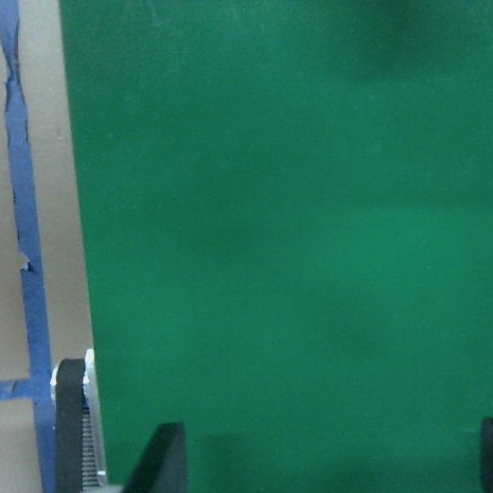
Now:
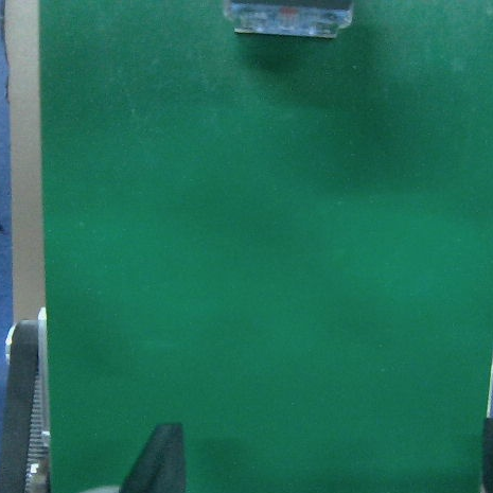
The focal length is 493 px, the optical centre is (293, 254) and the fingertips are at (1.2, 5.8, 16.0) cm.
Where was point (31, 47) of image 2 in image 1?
[46, 87]
